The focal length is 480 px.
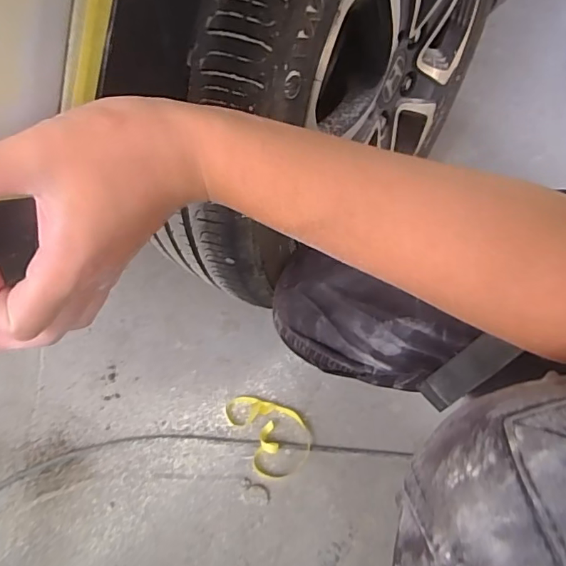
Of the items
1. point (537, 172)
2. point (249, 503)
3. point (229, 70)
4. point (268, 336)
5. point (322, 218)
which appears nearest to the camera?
point (322, 218)

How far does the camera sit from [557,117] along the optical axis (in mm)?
1171

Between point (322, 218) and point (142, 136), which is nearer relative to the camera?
point (142, 136)

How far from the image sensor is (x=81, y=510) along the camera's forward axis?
56.7cm

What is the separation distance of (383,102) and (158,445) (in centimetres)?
52.4

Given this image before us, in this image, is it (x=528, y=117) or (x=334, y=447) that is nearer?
(x=334, y=447)

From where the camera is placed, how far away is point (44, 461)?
59.8 centimetres

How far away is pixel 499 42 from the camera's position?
1376 millimetres

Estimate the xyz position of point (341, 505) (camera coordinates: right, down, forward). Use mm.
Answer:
(71, 272, 593)

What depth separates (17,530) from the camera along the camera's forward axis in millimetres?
550

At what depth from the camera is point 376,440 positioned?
25.41 inches

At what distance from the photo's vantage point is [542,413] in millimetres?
175

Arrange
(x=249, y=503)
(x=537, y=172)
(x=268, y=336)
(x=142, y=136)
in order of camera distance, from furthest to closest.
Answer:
(x=537, y=172) > (x=268, y=336) > (x=249, y=503) > (x=142, y=136)

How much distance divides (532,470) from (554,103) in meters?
1.313

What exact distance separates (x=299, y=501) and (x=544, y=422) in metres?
0.480

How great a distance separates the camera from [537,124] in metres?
1.156

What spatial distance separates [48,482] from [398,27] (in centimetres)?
66.4

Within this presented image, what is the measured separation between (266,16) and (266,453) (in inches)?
19.63

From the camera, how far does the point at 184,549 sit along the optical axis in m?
0.550

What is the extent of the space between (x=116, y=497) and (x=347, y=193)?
0.514 meters

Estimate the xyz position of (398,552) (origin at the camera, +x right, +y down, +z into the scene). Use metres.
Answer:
(0.047, 0.110, 0.198)

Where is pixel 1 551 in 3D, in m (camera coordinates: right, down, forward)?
(-0.312, 0.298, 0.538)

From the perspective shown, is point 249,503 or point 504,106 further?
point 504,106
